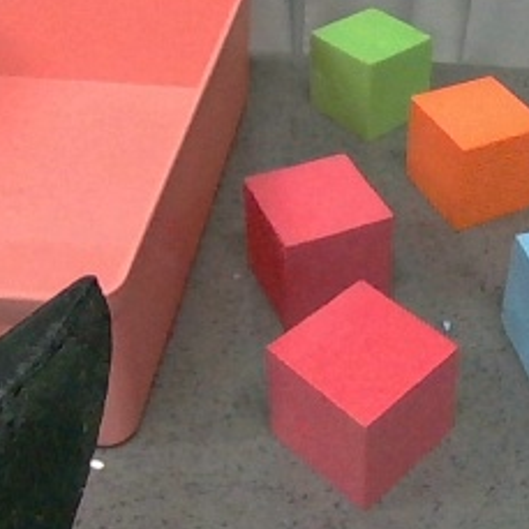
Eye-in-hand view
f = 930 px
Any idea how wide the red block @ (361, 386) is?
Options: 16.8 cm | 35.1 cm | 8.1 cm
8.1 cm
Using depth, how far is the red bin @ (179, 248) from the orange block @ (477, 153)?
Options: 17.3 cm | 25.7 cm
17.3 cm
